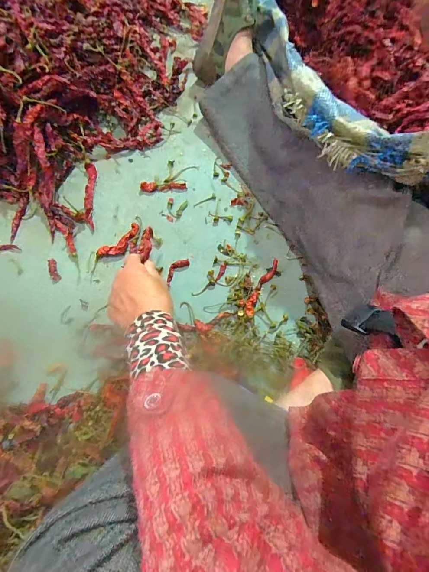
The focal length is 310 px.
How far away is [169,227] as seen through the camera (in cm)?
50.6

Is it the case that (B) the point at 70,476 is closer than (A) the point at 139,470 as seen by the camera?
No

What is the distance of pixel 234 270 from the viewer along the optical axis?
0.483 m

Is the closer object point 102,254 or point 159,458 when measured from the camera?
point 159,458

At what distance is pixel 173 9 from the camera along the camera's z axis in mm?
660

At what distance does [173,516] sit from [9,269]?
43.5cm

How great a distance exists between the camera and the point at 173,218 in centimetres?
51.3

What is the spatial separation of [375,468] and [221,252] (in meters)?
0.351

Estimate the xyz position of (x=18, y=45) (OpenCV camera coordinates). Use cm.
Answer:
(-29.8, -36.6, 47.0)

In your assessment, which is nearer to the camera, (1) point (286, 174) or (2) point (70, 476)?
(2) point (70, 476)

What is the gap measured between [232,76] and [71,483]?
0.642m

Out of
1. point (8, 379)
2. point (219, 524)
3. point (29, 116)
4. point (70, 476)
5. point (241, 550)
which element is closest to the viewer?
point (241, 550)

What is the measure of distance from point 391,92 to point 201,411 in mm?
595

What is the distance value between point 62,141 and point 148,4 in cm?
39.8

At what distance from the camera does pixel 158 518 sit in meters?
0.189

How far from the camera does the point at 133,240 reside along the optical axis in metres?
0.487

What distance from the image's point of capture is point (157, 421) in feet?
0.753

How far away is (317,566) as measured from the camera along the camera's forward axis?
0.145 m

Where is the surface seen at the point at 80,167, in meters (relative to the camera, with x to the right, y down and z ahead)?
(-0.234, -0.207, 0.538)

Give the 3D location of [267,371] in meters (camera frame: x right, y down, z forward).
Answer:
(0.073, 0.119, 0.429)

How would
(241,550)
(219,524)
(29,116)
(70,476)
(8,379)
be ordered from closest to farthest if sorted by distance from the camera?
(241,550) → (219,524) → (70,476) → (8,379) → (29,116)

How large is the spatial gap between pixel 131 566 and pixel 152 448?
0.081 meters

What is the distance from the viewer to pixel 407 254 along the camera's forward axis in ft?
1.180
